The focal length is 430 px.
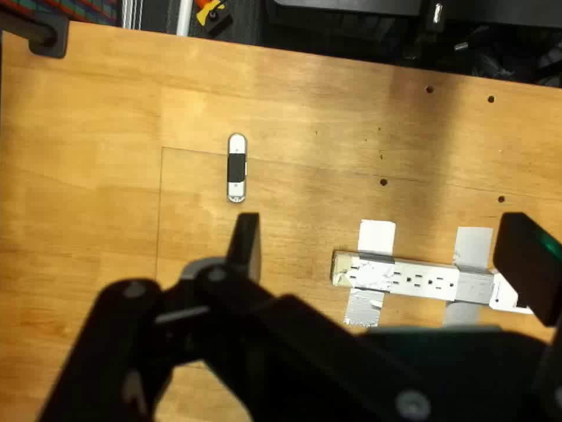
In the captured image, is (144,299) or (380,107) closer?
(144,299)

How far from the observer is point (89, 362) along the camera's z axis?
0.284ft

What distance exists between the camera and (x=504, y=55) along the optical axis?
1.22 meters

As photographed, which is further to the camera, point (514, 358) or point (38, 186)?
point (38, 186)

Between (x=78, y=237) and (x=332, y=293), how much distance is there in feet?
1.19

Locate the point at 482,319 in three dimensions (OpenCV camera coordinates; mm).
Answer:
(283, 151, 583)

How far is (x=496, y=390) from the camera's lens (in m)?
0.08

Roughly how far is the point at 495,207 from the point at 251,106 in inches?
14.09

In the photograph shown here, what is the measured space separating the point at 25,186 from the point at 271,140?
348mm

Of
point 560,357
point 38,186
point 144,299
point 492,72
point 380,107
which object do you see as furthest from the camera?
point 492,72

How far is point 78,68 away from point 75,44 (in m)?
0.03

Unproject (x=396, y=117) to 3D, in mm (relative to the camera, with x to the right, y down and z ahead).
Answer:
(154, -125, 562)

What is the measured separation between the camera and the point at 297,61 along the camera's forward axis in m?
0.56

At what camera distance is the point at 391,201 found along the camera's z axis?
0.58 meters

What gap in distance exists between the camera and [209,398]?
63.5cm

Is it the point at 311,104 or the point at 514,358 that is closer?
the point at 514,358

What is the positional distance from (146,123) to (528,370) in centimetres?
57.6

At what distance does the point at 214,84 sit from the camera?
0.57 metres

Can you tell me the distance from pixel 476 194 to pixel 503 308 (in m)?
0.15

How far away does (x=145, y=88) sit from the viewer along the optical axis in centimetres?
58.3

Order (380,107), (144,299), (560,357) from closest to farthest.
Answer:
(560,357)
(144,299)
(380,107)

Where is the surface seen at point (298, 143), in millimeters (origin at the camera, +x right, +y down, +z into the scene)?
(25, -91, 576)

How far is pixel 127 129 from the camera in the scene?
0.59 metres
